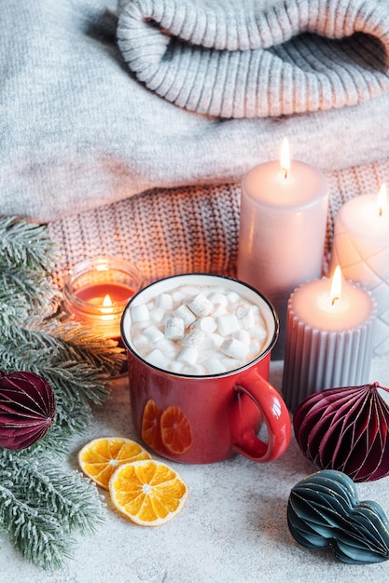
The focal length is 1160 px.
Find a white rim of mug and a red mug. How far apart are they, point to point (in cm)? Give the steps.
White rim of mug: pixel (206, 276), depth ≈ 71.2 cm
Red mug: pixel (207, 397), depth ≈ 65.4 cm
Offset in the image plane ≈ 6.9 cm
Depth offset = 71.2 - 65.4 = 5.8 cm
Total distance = √(offset in the image plane² + depth offset²) = √(6.9² + 5.8²) = 9.0 cm
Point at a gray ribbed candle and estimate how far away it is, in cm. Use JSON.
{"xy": [326, 339], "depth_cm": 68.6}
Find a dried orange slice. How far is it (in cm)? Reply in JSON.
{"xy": [147, 492], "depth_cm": 65.6}
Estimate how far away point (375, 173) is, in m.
0.804
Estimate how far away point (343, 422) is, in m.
0.654
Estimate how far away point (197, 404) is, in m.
0.657
